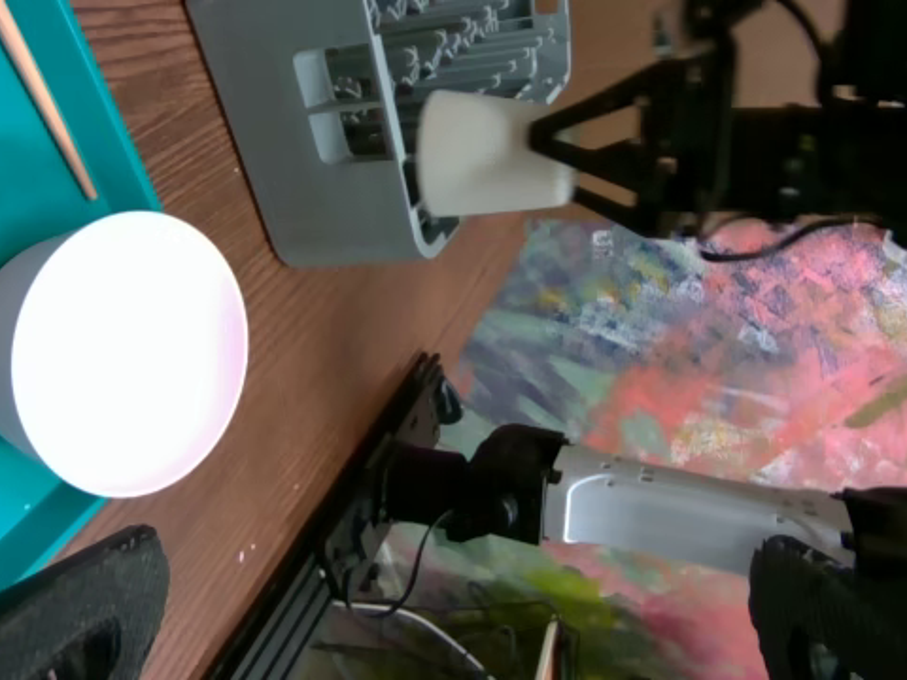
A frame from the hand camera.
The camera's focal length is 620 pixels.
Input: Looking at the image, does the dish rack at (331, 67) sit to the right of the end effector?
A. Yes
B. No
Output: B
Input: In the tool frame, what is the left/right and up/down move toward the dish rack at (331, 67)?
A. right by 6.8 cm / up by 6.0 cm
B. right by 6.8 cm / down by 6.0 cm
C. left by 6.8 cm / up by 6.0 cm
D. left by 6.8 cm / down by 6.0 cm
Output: C
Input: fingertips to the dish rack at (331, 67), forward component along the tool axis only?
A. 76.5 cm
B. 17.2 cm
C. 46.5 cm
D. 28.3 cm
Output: D
